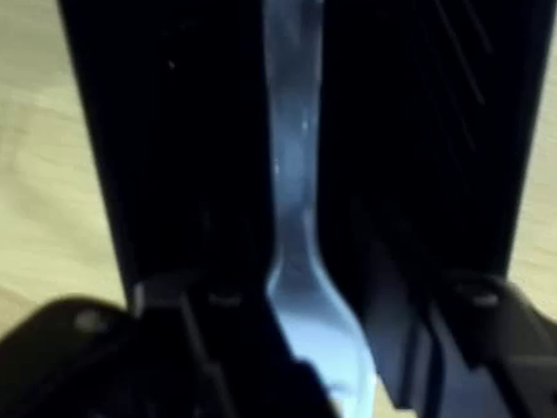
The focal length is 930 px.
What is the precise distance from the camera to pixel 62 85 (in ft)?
0.798

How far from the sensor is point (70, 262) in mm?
298

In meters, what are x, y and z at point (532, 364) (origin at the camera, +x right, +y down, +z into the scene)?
(0.027, 0.017, 0.110)

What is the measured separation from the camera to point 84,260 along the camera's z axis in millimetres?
297

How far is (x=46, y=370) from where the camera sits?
0.107 m

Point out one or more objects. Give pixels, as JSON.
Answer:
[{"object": "pale plastic fork", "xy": [291, 74]}]

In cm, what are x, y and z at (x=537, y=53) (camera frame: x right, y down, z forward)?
(3.4, -2.1, 13.0)

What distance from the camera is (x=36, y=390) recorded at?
0.103 m

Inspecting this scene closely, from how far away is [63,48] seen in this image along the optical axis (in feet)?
0.769

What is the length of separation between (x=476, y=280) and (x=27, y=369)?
66 mm

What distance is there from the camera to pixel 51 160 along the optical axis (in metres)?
0.263

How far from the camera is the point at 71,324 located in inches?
4.59
